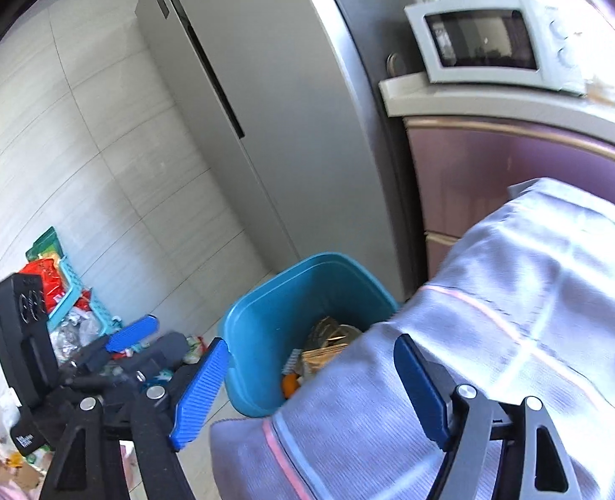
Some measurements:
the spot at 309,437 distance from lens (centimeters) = 12.3
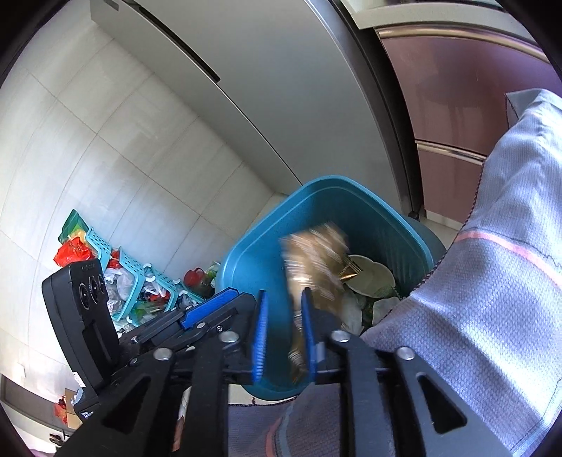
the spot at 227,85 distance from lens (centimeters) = 58.3
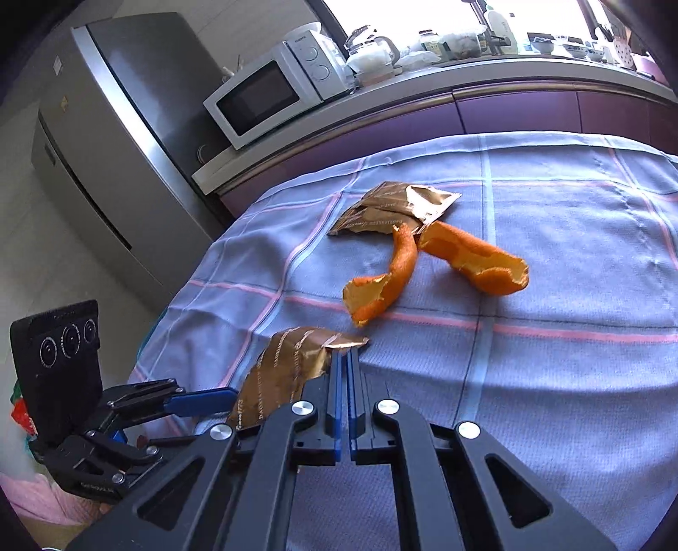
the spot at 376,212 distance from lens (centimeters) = 21.5
